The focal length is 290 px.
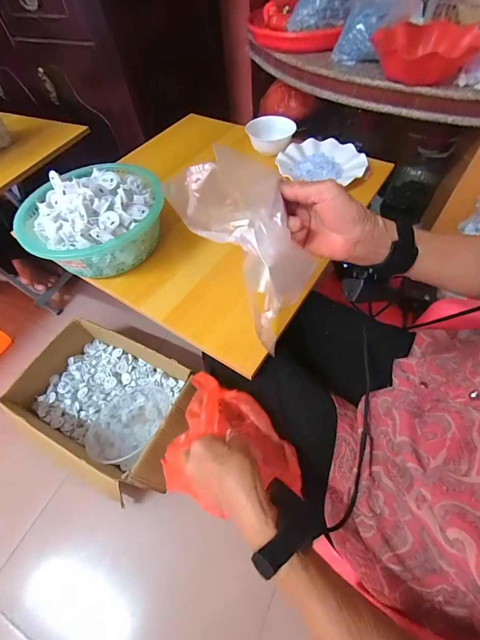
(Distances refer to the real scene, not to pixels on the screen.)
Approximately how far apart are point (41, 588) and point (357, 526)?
0.816 metres

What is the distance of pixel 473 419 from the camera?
0.909 ft

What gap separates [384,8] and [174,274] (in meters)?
0.778

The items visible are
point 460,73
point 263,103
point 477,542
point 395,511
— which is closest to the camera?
point 477,542

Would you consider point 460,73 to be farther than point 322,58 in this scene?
No

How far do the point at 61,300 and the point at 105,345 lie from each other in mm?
358

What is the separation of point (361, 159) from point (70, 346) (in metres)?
0.964

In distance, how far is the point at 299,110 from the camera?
103.7cm

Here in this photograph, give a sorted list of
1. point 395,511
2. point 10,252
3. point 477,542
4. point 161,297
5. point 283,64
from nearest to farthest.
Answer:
1. point 477,542
2. point 395,511
3. point 161,297
4. point 283,64
5. point 10,252

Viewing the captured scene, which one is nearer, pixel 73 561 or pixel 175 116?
pixel 73 561

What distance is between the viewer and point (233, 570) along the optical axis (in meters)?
0.738

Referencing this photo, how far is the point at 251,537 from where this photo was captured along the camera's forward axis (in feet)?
0.895

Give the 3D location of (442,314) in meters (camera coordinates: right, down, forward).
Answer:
(0.325, -0.009, 0.470)

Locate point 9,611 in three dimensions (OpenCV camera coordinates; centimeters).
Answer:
(-53.1, 67.3, 67.4)

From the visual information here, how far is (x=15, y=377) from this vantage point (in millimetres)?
1008

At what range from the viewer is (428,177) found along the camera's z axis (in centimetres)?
99.5

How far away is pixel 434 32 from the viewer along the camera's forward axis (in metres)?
0.698

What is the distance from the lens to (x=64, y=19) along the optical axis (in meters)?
0.767

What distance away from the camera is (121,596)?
2.299ft

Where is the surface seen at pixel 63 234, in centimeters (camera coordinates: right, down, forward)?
(-27.2, -13.2, 45.1)

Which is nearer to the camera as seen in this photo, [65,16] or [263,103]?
[65,16]

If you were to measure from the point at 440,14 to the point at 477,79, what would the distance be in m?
0.208

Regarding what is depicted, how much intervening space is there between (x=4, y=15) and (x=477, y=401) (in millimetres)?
1374
